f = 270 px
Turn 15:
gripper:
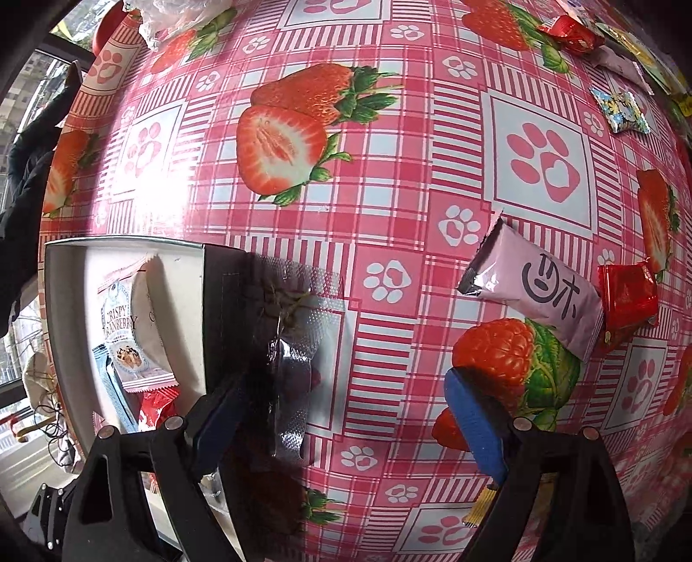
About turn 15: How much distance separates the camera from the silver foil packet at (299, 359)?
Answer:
0.120 metres
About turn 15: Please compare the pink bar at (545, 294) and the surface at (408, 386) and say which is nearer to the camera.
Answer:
the pink bar at (545, 294)
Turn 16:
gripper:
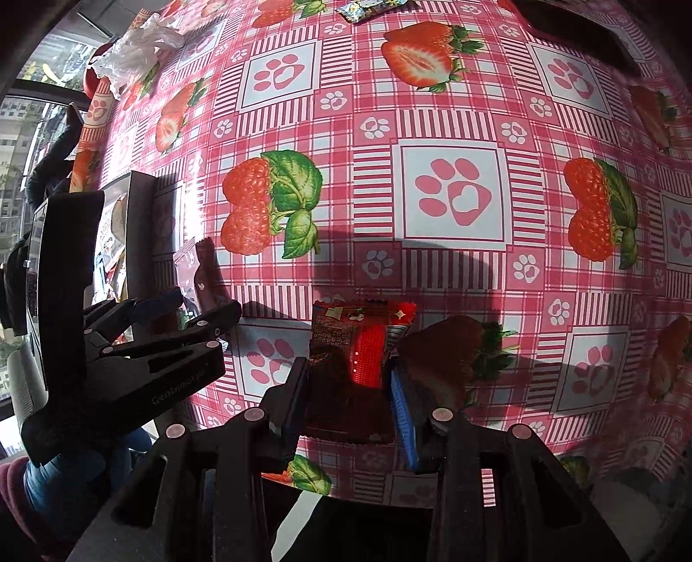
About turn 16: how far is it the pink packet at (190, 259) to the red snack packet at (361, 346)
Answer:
0.159 metres
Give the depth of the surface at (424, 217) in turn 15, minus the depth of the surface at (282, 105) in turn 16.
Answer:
-0.057 metres
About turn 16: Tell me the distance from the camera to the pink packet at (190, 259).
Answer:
0.185 metres
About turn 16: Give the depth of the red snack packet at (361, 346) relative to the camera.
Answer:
0.109 metres
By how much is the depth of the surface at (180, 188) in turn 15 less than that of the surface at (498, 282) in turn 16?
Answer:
0.024 metres
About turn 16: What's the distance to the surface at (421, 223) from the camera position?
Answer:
0.153 metres
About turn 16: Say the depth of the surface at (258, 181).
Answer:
0.175 metres
